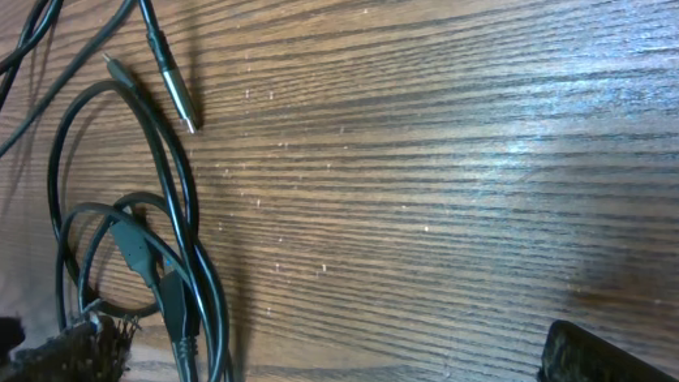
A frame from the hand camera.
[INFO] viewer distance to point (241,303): 7 inches.
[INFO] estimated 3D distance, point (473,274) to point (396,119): 2 inches.
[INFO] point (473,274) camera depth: 5 inches.
